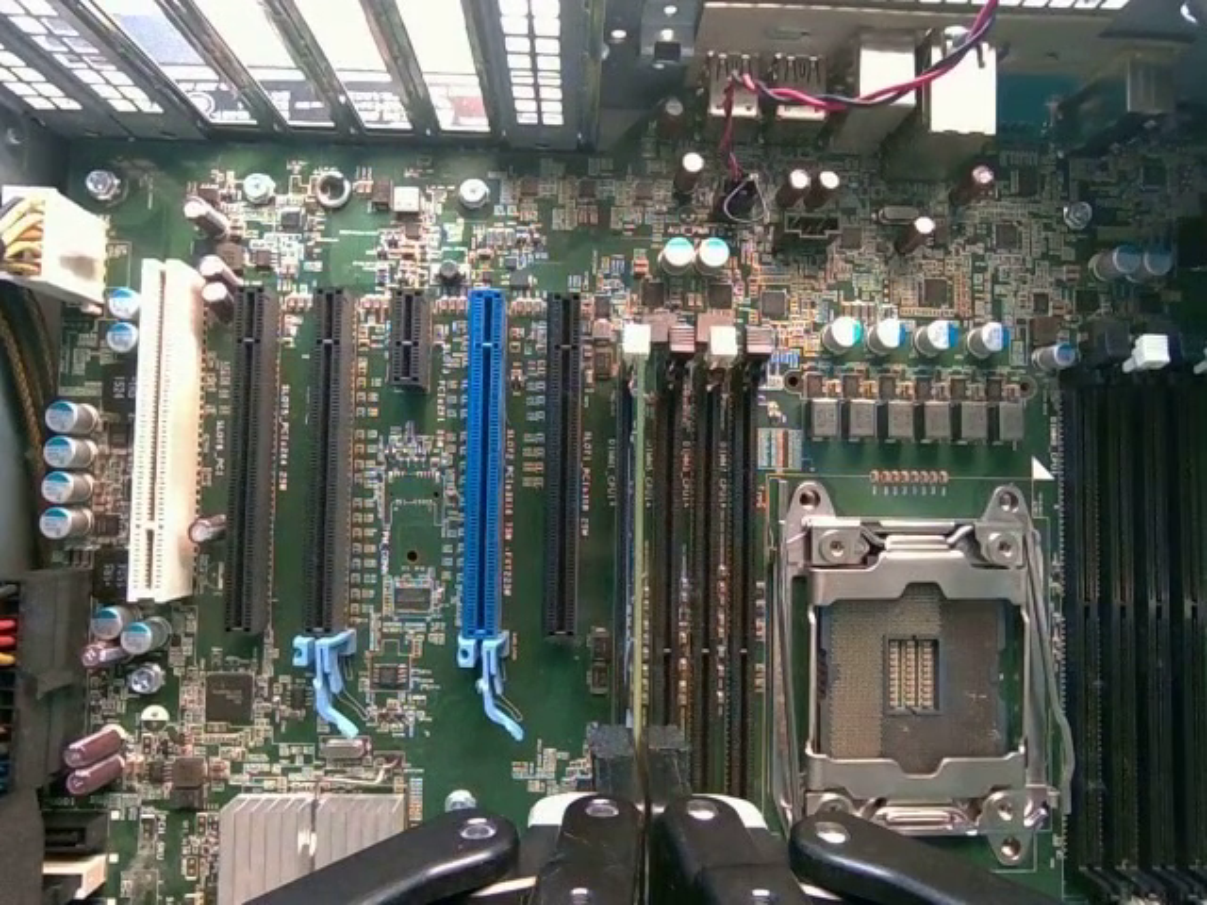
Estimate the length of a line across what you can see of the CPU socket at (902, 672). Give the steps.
Real span ≈ 7.7 cm
Endpoints: (773, 669), (1049, 677)
Apparent span = √((1049 - 773)² + (677 - 669)²) = 276 px
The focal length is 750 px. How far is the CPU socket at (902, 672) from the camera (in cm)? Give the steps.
Depth = focal length · real span / apparent span = 750 · 7.7 / 276 = 20.9 cm
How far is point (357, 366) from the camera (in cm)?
20.1
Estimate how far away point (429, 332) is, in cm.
19.9
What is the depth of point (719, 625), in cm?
19.9
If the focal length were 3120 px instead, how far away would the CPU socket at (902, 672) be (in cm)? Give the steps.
Depth = focal length · real span / apparent span = 3120 · 7.7 / 276 = 87.0 cm
